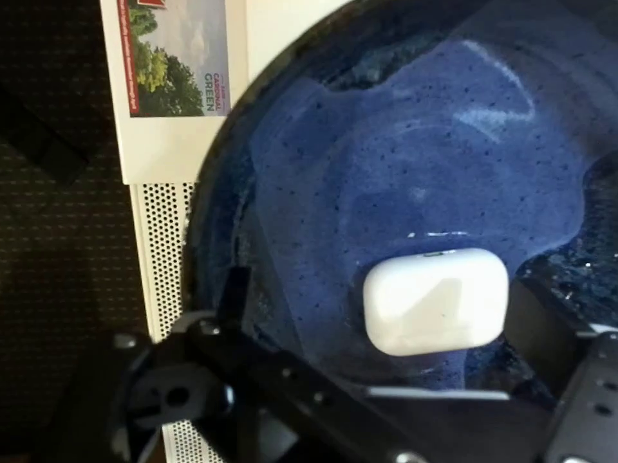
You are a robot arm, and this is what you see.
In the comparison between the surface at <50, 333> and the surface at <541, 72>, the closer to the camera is the surface at <541, 72>.
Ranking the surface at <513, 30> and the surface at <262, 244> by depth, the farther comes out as the surface at <262, 244>.
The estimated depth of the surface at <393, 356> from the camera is 22 centimeters.
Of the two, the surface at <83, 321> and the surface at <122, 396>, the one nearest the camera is the surface at <122, 396>.
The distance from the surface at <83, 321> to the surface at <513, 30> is 117 centimeters.
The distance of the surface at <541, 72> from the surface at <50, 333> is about 122 centimeters.
